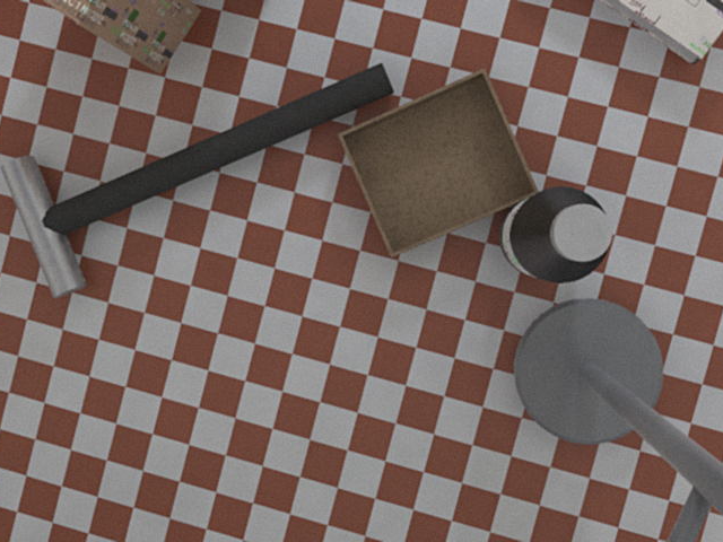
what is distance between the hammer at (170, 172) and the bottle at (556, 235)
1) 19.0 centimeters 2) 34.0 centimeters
2
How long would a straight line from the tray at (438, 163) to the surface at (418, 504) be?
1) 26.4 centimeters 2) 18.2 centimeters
1
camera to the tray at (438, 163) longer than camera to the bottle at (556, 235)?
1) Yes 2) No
1
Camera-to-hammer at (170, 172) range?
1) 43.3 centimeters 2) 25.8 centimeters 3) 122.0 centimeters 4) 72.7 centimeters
4
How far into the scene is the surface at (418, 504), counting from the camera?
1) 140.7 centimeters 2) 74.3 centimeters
2
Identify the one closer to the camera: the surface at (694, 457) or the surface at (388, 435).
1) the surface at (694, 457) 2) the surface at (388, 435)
1
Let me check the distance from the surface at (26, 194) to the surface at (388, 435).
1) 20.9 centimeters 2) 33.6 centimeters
2
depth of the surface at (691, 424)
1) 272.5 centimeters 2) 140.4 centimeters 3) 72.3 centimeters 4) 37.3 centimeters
3
